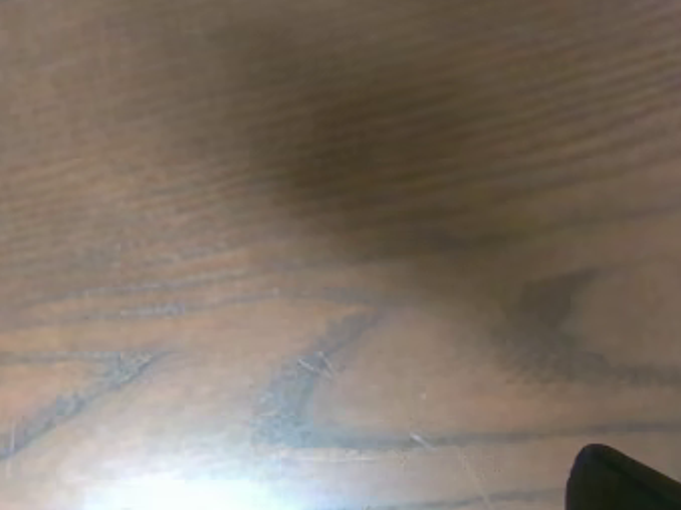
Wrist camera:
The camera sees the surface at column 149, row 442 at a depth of 9.3 inches.
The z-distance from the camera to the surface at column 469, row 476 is 9.4 inches.
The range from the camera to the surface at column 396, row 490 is 9.4 inches.
